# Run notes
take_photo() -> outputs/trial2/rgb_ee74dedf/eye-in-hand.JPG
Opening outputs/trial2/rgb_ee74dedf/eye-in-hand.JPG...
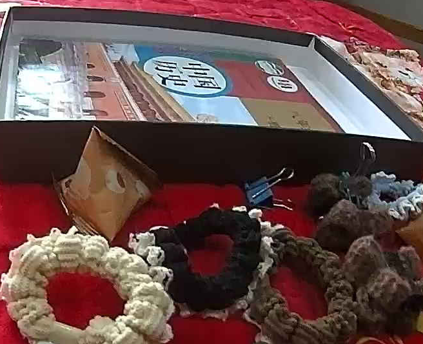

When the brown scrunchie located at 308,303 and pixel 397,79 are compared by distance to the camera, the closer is the brown scrunchie located at 308,303.
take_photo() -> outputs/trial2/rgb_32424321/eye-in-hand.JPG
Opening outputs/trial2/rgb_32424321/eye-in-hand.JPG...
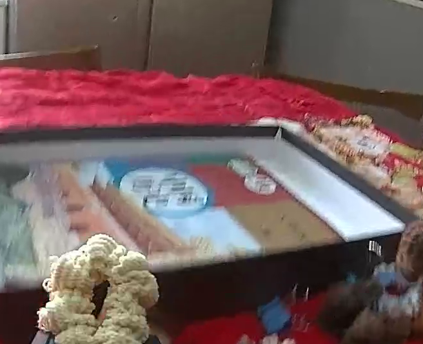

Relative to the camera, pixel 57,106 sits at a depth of 23 in.
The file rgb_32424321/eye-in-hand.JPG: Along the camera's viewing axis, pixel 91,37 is 59 in out.
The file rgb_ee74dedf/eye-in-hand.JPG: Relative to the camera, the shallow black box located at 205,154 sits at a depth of 11 in.
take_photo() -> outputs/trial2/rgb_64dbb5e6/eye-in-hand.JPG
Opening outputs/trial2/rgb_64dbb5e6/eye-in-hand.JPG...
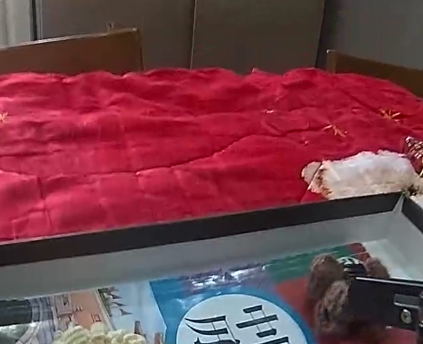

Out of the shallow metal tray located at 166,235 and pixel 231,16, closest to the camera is the shallow metal tray located at 166,235.
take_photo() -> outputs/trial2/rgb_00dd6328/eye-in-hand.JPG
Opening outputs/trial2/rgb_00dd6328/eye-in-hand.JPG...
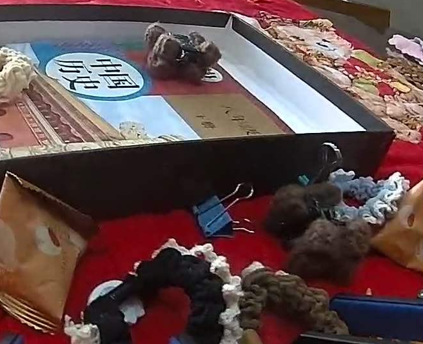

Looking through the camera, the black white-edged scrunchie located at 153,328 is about 7 in away.
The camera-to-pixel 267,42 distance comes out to 17 in.
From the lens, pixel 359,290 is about 9 in away.
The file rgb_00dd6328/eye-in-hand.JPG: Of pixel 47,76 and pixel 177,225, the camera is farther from pixel 47,76.
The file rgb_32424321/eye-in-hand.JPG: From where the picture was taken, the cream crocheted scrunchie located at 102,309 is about 6 in away.
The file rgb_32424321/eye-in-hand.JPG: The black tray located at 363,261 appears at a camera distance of 12 in.
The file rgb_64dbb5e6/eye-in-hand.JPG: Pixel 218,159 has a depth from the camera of 16 in.
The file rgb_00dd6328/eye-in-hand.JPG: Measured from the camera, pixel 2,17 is 13 in away.
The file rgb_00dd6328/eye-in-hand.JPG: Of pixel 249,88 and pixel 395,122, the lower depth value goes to pixel 249,88.
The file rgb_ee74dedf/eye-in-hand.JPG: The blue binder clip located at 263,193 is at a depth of 12 in.
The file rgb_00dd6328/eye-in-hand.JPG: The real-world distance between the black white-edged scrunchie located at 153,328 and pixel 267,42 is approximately 12 in.
